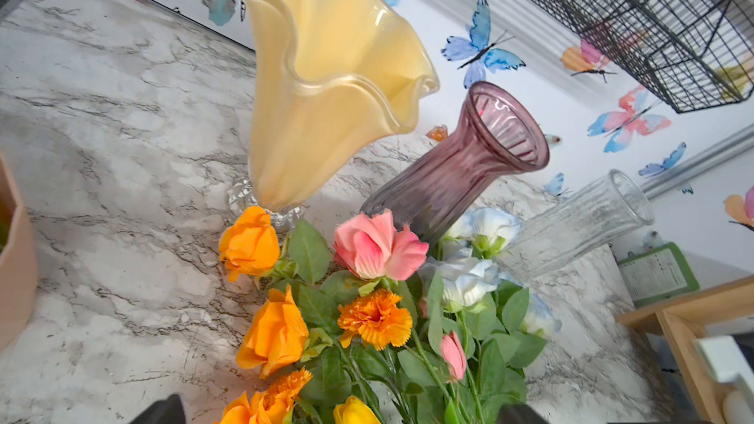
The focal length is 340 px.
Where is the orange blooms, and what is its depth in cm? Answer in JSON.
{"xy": [275, 333], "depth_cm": 29.5}
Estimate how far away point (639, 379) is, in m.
0.594
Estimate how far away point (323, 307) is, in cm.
32.6
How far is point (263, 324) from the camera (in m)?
0.293
